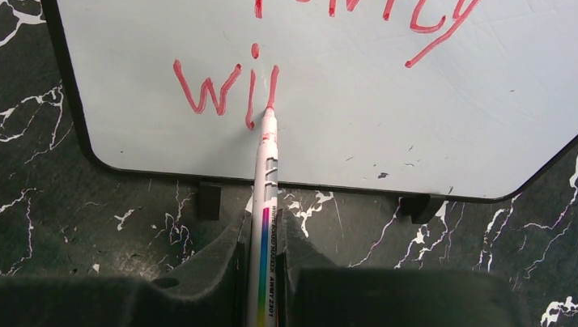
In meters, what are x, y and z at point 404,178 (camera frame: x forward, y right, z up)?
(0.237, 0.077, -0.010)

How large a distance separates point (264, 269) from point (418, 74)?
0.12 metres

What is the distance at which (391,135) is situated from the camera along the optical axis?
207mm

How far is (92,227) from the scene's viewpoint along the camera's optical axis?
22.1cm

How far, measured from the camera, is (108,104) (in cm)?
17.2

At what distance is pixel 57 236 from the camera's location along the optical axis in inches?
8.47

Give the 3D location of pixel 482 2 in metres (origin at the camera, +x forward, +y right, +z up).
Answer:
(0.153, 0.083, 0.069)

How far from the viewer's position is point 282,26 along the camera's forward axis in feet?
0.50

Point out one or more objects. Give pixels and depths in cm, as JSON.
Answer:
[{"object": "white marker", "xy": [265, 173], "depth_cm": 15.0}]

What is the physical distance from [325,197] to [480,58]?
136 mm

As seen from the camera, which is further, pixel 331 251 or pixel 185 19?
pixel 331 251

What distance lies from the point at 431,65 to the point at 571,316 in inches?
11.95

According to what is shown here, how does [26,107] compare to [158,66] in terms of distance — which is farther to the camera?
[26,107]

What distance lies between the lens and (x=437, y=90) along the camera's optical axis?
0.609 ft

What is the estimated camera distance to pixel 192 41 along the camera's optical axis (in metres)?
0.15

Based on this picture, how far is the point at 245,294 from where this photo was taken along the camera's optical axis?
0.344ft

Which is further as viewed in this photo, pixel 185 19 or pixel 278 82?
pixel 278 82
